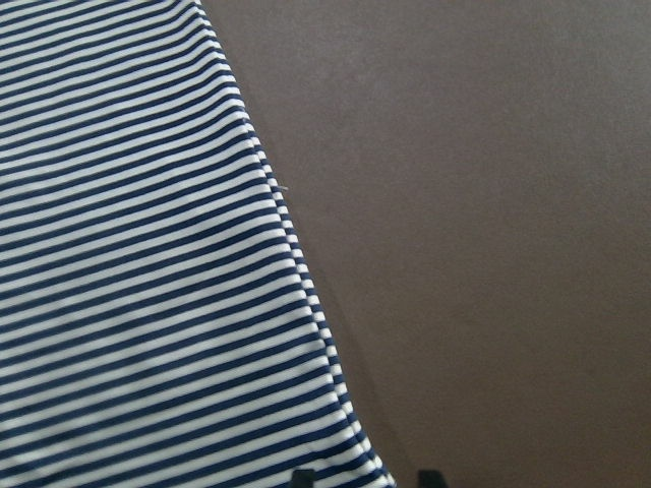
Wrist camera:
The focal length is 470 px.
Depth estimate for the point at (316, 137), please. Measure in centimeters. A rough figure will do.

The point at (316, 137) sits about 19 cm away.

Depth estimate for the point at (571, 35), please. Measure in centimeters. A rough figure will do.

The point at (571, 35) sits about 20 cm away.

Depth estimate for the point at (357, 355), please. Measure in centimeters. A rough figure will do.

The point at (357, 355) sits about 17 cm away.

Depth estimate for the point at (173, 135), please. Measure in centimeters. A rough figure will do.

The point at (173, 135) sits about 19 cm away.

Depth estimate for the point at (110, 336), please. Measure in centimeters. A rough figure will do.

The point at (110, 336) sits about 17 cm away.

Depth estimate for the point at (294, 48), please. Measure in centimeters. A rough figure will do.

The point at (294, 48) sits about 21 cm away.

